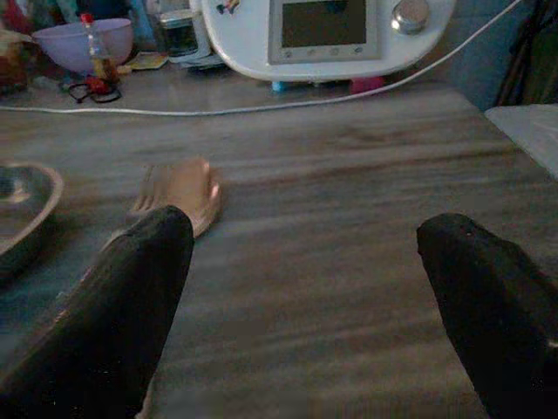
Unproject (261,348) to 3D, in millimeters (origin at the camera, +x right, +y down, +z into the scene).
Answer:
(-7, 57, 140)

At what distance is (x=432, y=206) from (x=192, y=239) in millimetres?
162

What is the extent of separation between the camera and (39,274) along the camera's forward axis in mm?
189

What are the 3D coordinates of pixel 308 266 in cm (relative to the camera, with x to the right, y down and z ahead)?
(1.5, 3.1, 17.7)

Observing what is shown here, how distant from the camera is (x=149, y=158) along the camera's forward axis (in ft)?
0.975

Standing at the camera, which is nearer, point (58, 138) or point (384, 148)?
point (384, 148)

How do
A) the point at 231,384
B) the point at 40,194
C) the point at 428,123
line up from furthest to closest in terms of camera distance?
1. the point at 428,123
2. the point at 40,194
3. the point at 231,384

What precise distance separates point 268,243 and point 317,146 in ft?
0.398

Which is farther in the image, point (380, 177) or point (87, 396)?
point (380, 177)

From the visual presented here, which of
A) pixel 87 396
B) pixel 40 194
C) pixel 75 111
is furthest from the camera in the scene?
pixel 75 111

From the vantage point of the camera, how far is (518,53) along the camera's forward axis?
0.665 m

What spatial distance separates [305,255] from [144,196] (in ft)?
0.410

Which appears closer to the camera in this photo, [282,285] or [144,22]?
[282,285]

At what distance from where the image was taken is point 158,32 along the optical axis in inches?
22.81

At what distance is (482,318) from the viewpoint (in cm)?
7.4

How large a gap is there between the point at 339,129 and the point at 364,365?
0.717ft

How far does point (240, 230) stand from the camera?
20.6cm

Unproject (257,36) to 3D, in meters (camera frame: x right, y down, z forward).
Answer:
(-0.024, -0.189, 0.393)

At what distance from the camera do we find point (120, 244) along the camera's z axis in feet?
0.240

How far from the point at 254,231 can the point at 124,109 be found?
291 mm

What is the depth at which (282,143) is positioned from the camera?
29.7cm

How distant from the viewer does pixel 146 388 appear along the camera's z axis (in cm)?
7.3

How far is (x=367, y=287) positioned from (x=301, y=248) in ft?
0.138
